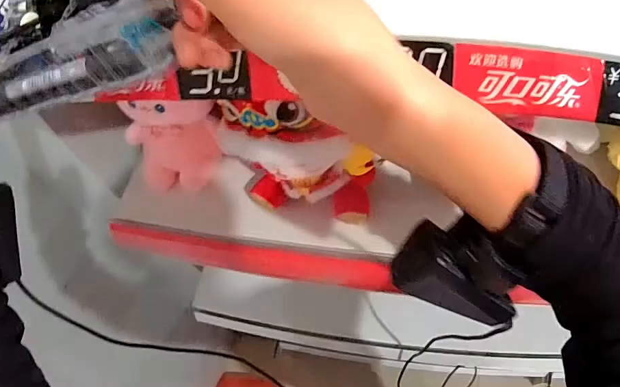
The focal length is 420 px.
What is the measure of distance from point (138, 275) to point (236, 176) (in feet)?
1.769

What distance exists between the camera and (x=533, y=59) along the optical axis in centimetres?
17.9

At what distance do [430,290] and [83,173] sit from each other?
574 millimetres

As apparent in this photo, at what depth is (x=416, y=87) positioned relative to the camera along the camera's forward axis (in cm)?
13.8

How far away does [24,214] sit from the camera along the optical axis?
648 mm

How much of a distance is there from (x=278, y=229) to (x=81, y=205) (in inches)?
19.11

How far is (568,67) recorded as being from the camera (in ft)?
0.572

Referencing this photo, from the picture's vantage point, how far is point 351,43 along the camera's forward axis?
0.128m

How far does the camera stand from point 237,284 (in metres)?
0.782

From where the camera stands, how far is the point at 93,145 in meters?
0.555

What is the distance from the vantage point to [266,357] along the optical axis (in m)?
1.298

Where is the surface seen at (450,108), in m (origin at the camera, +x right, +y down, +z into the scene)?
(0.051, -0.031, 0.144)

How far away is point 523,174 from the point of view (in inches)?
6.41

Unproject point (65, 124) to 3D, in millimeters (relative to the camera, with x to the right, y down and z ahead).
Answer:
(-354, -95, 526)

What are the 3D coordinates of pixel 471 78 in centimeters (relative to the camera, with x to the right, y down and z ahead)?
(8.0, -5.7, 19.2)
